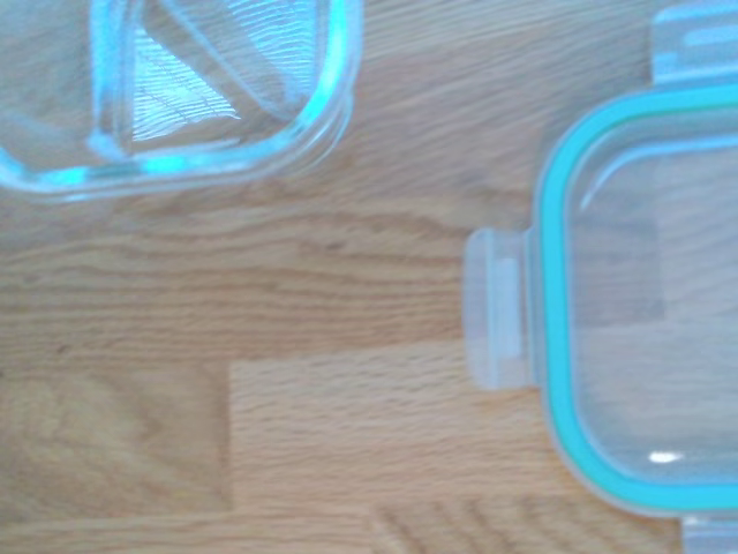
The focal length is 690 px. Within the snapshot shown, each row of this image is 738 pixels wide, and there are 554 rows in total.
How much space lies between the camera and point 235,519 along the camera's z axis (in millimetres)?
248

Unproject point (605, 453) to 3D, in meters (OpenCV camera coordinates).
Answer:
(0.072, 0.055, 0.222)

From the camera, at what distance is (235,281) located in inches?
10.06

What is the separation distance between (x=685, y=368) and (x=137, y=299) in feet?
0.637

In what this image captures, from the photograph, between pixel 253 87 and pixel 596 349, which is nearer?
pixel 596 349

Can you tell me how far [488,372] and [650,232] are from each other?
0.070m

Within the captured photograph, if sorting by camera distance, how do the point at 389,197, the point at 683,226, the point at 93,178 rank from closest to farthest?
the point at 683,226
the point at 389,197
the point at 93,178

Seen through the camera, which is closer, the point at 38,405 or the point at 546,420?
the point at 546,420

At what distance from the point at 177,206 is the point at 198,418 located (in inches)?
3.14

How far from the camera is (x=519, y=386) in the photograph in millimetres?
230

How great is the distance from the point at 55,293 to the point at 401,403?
141 millimetres

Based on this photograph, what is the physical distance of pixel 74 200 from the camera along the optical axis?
0.889ft

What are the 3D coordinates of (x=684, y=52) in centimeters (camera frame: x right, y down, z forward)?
(10.1, -7.6, 23.2)

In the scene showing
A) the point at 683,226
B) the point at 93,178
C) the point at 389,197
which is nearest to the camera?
the point at 683,226

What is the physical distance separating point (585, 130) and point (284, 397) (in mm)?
138

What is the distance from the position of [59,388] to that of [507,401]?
168 mm

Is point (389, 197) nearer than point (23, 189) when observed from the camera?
Yes

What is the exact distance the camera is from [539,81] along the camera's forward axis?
0.789ft

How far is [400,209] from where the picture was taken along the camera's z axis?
0.806ft

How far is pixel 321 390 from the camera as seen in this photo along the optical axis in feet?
0.807

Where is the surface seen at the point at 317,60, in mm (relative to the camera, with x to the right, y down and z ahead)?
(-23, -82, 257)

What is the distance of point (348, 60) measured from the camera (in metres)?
0.254

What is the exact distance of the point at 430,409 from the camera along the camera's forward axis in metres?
0.238
